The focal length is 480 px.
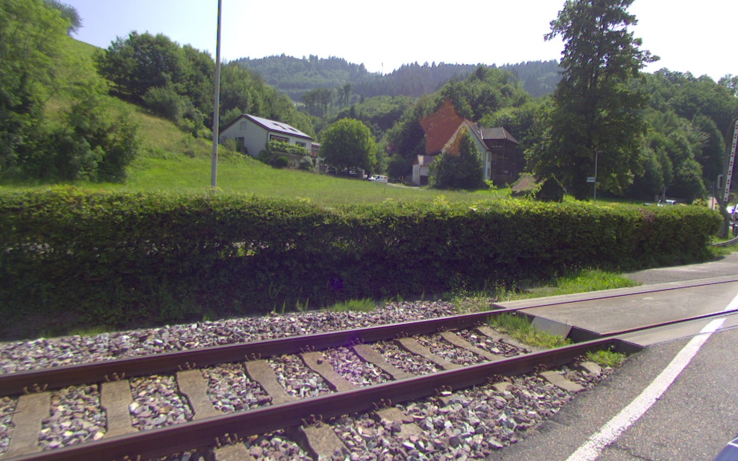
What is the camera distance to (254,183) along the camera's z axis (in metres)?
61.1

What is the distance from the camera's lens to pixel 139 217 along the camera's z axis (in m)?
6.35

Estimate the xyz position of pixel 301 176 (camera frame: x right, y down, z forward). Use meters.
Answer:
(-10.90, -8.47, 77.07)

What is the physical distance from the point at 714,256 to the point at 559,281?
28.9 feet

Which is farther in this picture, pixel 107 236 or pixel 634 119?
pixel 634 119

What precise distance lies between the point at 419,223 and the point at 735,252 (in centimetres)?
1332

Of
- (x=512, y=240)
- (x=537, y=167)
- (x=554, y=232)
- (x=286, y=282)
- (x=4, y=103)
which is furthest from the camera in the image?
(x=537, y=167)

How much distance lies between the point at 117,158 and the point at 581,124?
49910 millimetres

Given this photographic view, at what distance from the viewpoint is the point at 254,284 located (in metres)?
7.35

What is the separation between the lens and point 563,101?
195 ft

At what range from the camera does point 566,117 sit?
2161 inches

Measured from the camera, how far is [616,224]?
1127 centimetres

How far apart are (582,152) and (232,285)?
55.6 meters

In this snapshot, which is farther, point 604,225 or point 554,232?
point 604,225

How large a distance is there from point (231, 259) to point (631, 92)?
62.6 meters

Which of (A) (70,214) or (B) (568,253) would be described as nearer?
(A) (70,214)

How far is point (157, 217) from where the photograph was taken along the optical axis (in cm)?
642

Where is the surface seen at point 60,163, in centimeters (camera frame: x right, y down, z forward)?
(-2663, -556, 4064)

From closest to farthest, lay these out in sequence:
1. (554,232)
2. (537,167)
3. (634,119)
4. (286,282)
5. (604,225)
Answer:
(286,282), (554,232), (604,225), (634,119), (537,167)

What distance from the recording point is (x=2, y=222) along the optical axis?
5.60 meters

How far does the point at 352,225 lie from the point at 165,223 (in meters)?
2.85

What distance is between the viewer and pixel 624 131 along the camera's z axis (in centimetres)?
5815

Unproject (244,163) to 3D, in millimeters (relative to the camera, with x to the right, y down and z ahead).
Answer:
(-19535, -10086, 74446)
